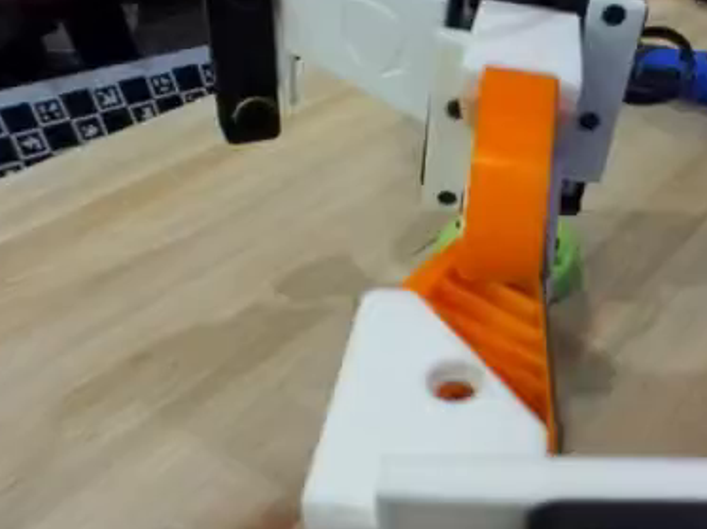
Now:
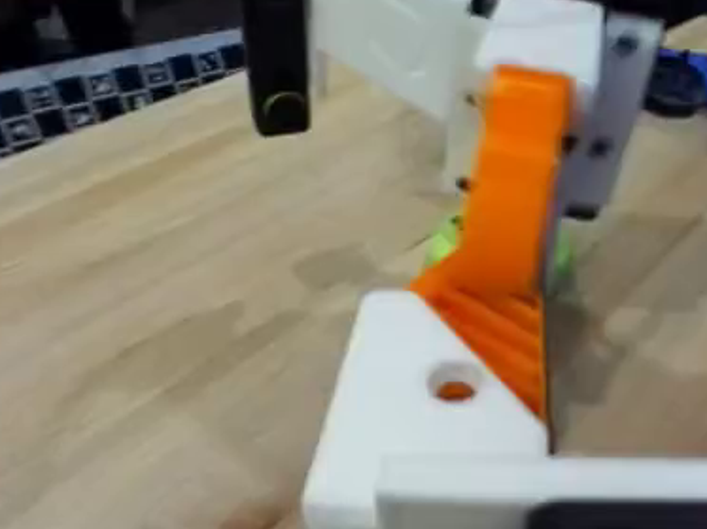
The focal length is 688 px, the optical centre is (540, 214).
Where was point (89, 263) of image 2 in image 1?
[99, 274]
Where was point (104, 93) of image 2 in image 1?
[112, 105]
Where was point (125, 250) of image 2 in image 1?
[134, 261]
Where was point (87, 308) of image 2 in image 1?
[98, 319]
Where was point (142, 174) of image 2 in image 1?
[150, 185]
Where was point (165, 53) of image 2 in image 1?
[170, 64]
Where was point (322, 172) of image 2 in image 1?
[327, 179]
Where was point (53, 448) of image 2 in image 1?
[67, 459]
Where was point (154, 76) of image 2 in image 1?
[160, 87]
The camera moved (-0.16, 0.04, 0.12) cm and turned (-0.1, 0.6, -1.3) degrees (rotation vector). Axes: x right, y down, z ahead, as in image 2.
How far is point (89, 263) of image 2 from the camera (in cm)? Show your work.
Match in image 1: (99, 274)
Lens distortion: small
With the camera's turn undone = (99, 274) rotated by (0.1, -0.6, 1.3) degrees = (88, 263)
Parallax in x = 88 − 89 = -1 px, too small to triangulate
Estimated depth ≈ 43.2 cm
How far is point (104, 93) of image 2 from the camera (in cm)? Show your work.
Match in image 1: (112, 105)
Lens distortion: small
With the camera's turn undone = (112, 105) rotated by (0.1, -0.6, 1.3) degrees = (104, 93)
Parallax in x = 104 − 104 = 0 px, too small to triangulate
Estimated depth ≈ 130.9 cm
